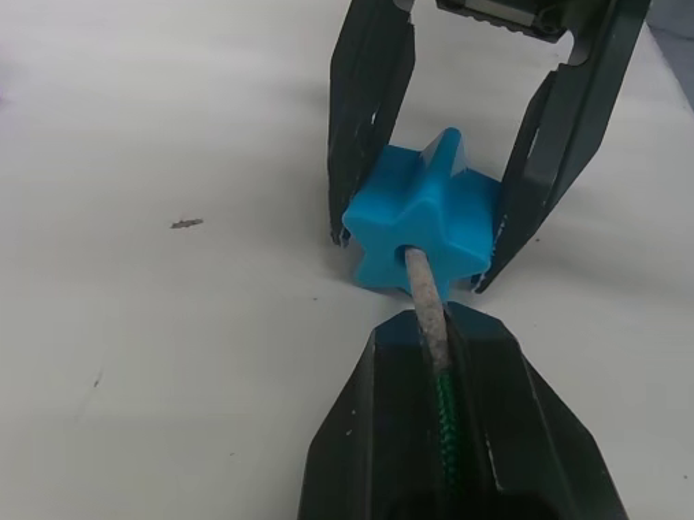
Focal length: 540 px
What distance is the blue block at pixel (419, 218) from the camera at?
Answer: approx. 11.0 centimetres
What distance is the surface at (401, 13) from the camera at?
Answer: approx. 11.9 centimetres
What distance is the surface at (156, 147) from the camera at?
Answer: approx. 16.0 centimetres
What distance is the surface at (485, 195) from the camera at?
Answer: approx. 12.3 centimetres
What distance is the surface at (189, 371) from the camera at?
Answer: approx. 11.3 centimetres
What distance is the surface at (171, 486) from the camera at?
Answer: approx. 9.7 centimetres
